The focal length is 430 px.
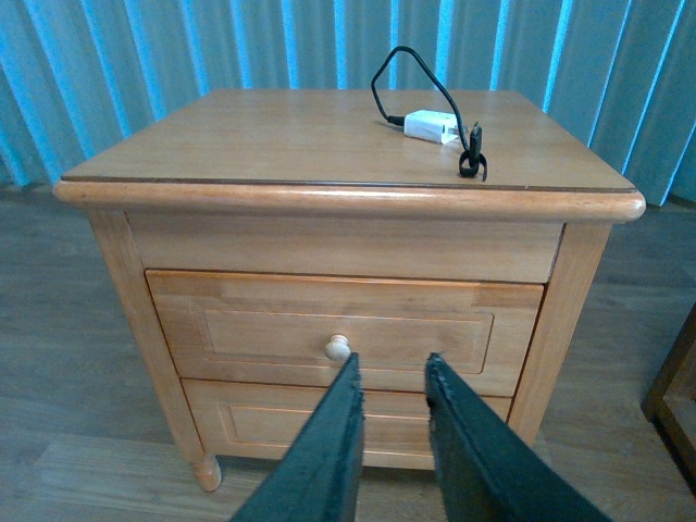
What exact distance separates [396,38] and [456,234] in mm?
1058

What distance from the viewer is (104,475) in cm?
66.6

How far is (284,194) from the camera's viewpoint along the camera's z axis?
0.341m

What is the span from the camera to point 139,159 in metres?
0.397

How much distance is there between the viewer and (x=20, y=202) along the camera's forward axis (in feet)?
5.084

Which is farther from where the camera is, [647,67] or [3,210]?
[3,210]

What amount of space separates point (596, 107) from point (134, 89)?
4.617ft

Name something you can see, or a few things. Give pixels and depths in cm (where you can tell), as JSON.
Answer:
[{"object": "tabletop", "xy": [273, 135]}, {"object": "drawer", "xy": [346, 332], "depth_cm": 42.7}, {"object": "looped black cable", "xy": [408, 71]}, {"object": "honey-coloured wooden cabinet", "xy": [348, 228], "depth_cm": 36.4}, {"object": "white charger plug", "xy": [432, 127], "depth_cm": 42.8}]

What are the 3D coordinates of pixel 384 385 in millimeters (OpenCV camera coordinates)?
(38, 128, 464)

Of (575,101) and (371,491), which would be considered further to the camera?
(575,101)

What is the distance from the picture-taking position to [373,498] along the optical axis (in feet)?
2.069

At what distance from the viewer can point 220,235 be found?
37.9 cm

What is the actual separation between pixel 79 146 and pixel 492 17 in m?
1.361

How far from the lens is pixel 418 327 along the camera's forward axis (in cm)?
41.5

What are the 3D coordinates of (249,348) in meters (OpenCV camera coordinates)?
(-0.104, 0.086, 0.451)

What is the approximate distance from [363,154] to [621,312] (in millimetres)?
879

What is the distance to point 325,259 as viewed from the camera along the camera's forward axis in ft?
1.258

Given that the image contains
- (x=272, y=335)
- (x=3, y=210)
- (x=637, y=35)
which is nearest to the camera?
(x=272, y=335)
